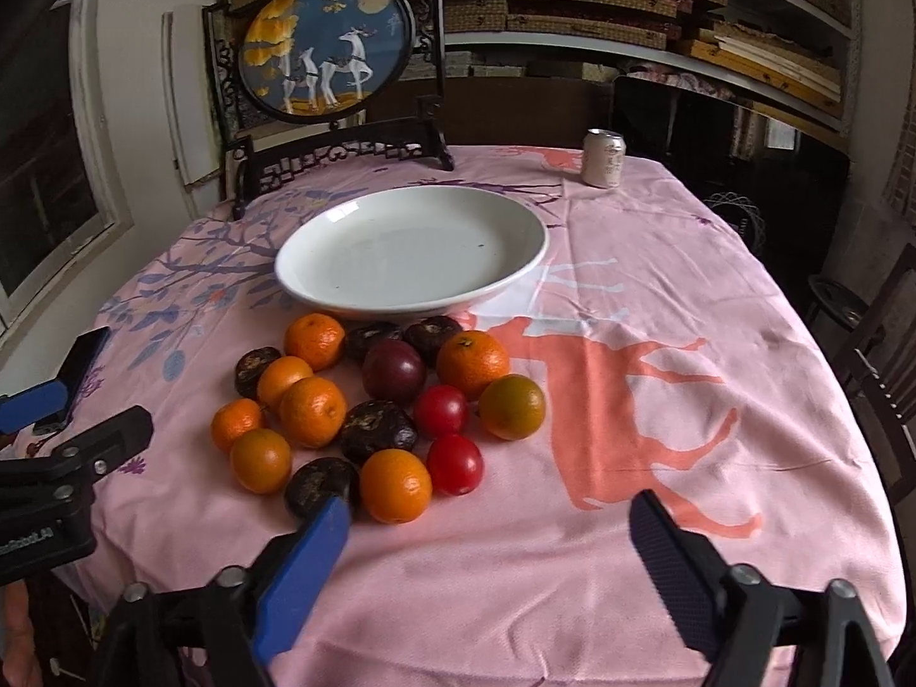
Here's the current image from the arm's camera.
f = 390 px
Of the orange @ column 394, row 489 and the dark purple-brown round fruit @ column 394, row 372, the lower depth value goes to the orange.
The white plate @ column 423, row 249 has a depth from the camera of 36.4 centimeters.
The orange @ column 394, row 489 has a width of 3.5 centimeters.
The drink can @ column 602, row 146 sits 48.2 centimeters from the camera.
